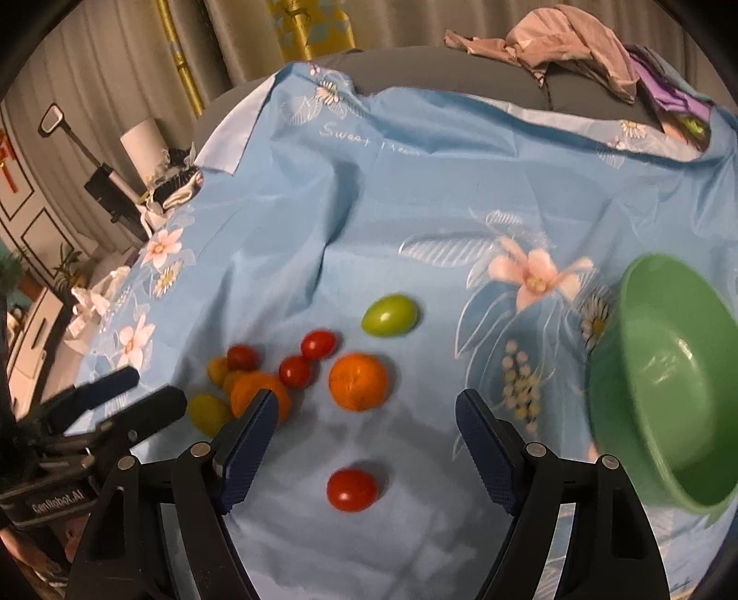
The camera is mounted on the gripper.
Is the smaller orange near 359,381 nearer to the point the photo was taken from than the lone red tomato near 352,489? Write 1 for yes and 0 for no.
0
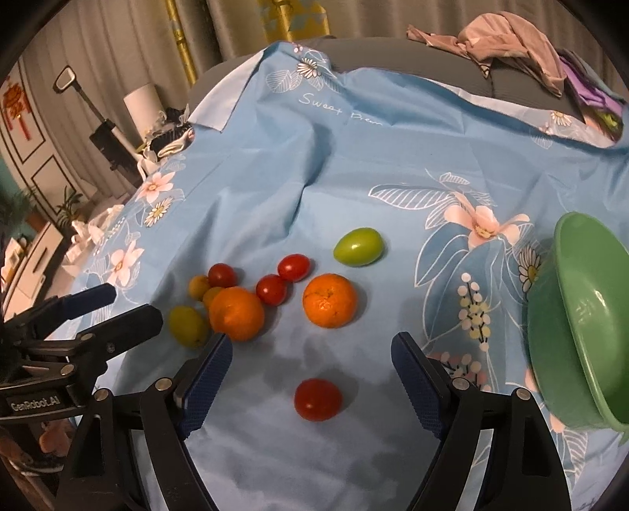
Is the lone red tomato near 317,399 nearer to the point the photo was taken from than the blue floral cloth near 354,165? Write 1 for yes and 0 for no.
1
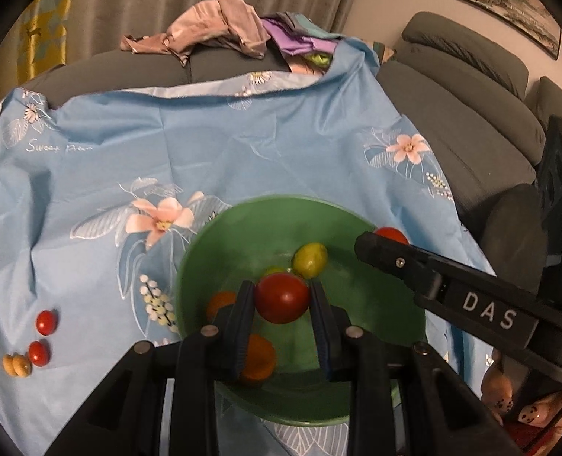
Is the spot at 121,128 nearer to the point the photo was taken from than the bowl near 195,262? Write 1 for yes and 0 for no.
0
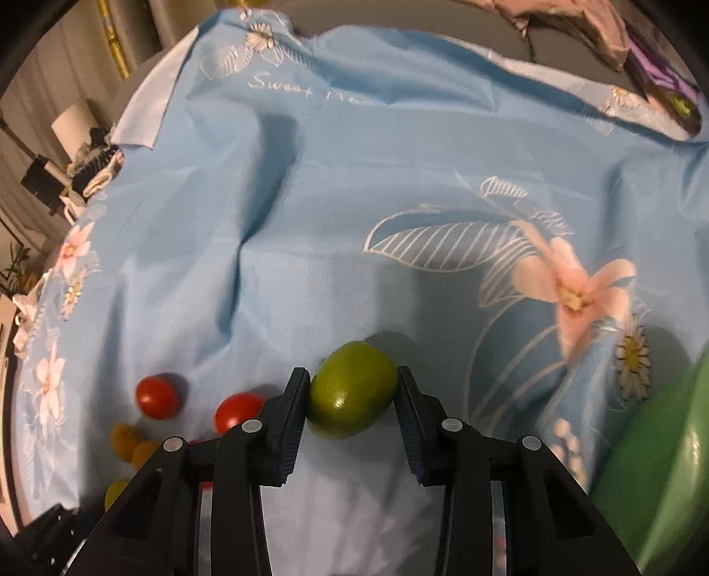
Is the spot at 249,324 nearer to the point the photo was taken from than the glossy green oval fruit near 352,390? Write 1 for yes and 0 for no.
0
